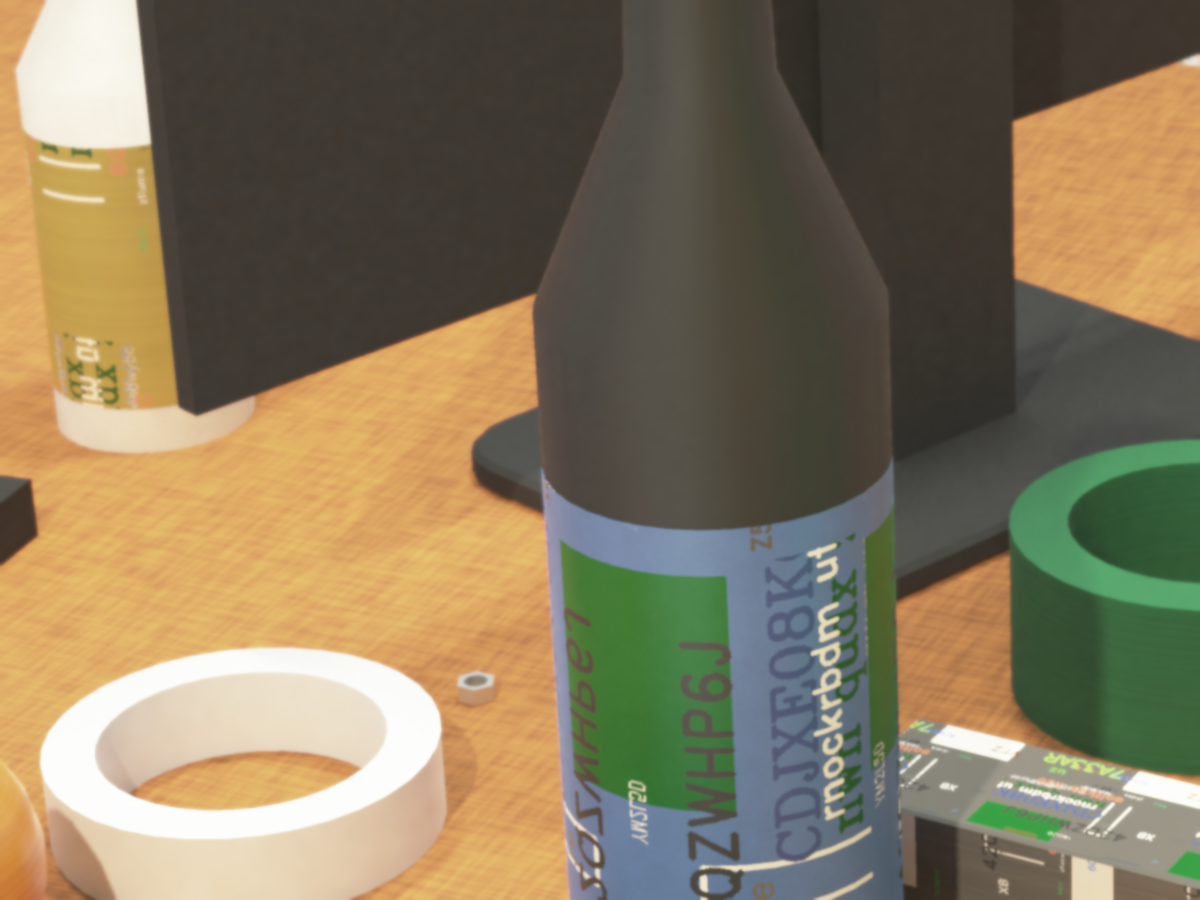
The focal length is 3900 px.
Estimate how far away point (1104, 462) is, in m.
1.078
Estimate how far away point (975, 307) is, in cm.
118.2
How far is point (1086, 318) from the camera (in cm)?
127.3
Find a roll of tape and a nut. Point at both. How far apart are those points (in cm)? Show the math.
Roll of tape: pixel (241, 717), depth ≈ 104.7 cm
Nut: pixel (476, 688), depth ≈ 106.7 cm
Difference across the image ≈ 6.3 cm
Depth difference = 106.7 − 104.7 = 2.0 cm
Total distance = √(difference across the image² + depth difference²) = √(6.3² + 2.0²) = 6.6 cm
